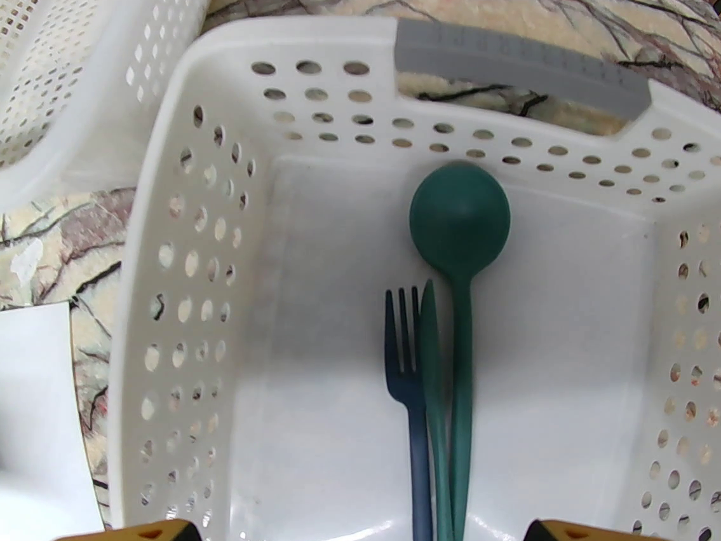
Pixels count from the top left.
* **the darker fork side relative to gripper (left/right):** Right
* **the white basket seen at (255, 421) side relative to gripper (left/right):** Left
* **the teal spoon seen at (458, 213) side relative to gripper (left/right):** Right
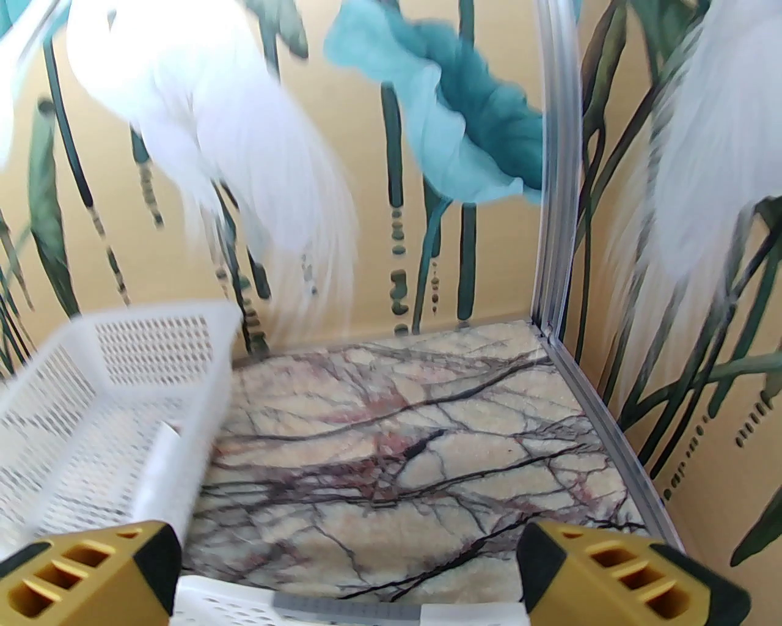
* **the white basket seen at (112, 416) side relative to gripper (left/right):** Left
